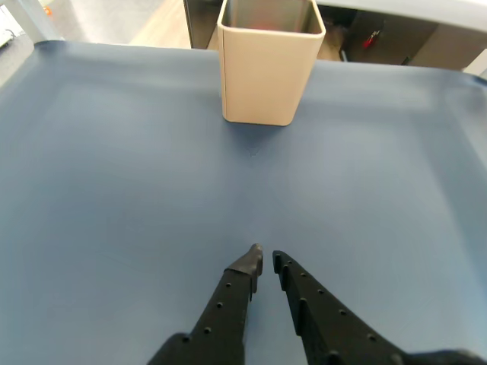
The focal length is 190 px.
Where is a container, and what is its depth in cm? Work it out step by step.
Position in the image: (266, 76)
Edge pixels: (220, 63), (313, 63)
Span in the image = 313 - 220 = 93 px
True span: about 7.4 cm
Depth = focal length * true span / span in the image = 190 * 7.4 / 93 = 15.1 cm
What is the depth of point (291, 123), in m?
0.204
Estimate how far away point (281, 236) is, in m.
0.155
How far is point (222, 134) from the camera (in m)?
0.195
